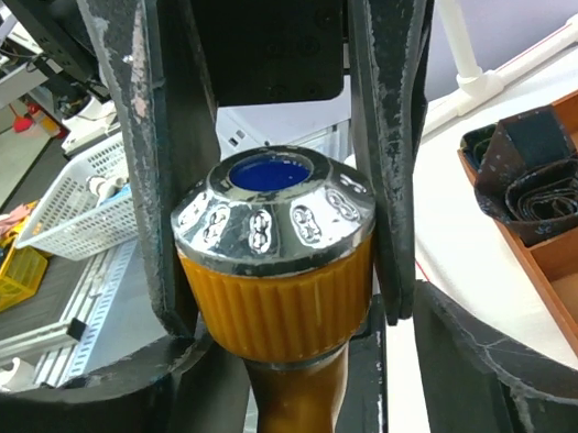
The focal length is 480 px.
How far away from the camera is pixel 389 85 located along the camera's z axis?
0.300 ft

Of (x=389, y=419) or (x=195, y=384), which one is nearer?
(x=195, y=384)

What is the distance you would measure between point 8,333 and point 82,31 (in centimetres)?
284.5

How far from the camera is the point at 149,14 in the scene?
0.095 metres

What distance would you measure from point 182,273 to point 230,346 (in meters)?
0.018

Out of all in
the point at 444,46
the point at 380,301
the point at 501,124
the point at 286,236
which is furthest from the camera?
the point at 444,46

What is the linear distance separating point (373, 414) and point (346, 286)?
0.386 m

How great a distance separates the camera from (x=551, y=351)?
1.237 ft

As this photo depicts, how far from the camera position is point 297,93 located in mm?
150

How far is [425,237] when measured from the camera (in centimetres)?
53.6

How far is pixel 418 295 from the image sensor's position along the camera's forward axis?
0.134 m

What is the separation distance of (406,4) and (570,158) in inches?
16.09

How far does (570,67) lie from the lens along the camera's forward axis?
586mm

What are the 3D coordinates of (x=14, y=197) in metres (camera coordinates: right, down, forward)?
(-2.308, -0.157, 4.305)

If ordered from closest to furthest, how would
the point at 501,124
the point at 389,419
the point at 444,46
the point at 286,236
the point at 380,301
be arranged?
the point at 286,236
the point at 389,419
the point at 501,124
the point at 380,301
the point at 444,46

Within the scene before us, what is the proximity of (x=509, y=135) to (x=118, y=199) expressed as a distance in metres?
0.614

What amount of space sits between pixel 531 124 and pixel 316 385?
0.435 m

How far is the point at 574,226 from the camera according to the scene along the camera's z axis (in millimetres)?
386

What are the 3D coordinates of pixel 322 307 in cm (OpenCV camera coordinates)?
(0.6, 1.7, 8.7)

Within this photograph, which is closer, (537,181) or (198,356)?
(198,356)

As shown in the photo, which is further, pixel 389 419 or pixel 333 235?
pixel 389 419

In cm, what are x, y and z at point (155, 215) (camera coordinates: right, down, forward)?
(-2.5, 0.0, 9.6)

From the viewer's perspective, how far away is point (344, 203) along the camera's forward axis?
0.086m
